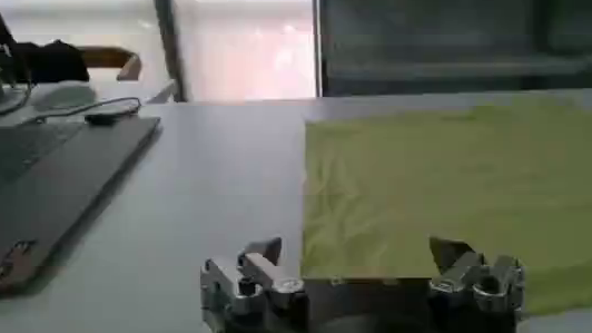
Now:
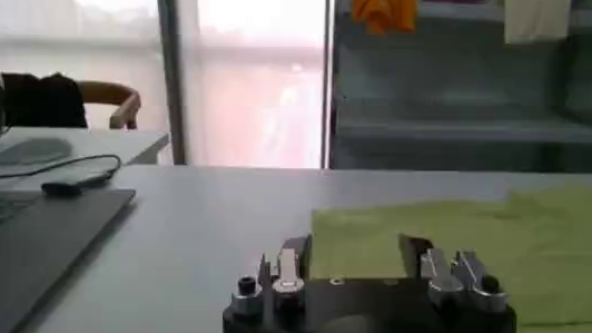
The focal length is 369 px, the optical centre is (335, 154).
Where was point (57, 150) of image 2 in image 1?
[83, 97]
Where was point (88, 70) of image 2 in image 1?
[86, 36]
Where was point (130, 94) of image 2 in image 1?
[130, 56]
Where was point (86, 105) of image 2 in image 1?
[89, 69]
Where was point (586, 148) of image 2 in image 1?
[565, 80]
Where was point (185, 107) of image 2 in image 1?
[183, 66]
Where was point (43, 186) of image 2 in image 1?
[86, 117]
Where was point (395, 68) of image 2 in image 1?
[382, 14]
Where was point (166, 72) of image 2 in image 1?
[161, 33]
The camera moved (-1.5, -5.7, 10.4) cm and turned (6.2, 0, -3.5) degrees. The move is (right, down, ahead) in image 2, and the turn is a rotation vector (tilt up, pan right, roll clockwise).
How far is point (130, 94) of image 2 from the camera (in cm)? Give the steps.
Same point in image 1: (130, 56)
Lens distortion: small
Without the rotation = (130, 56) rotated by (-6.2, 0, 3.5) degrees = (140, 86)
Shift in x = 140 - 130 = 10 px
Pixels from centre = 140 - 335 = -195 px
Depth = (focal length * move right - pixels from centre * move ahead) / shift = (369 * (-1.5) - (-195) * 10.4) / 10 = (-553.5 - (-2028)) / 10 = 1474.5 / 10 = 147.4 cm
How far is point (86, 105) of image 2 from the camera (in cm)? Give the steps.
Same point in image 1: (89, 69)
Lens distortion: small
Without the rotation = (89, 69) rotated by (-6.2, 0, 3.5) degrees = (98, 96)
Shift in x = 98 - 86 = 12 px
Pixels from centre = 98 - 335 = -237 px
Depth = (focal length * move right - pixels from centre * move ahead) / shift = (369 * (-1.5) - (-237) * 10.4) / 12 = (-553.5 - (-2464.8)) / 12 = 1911.3 / 12 = 159.3 cm
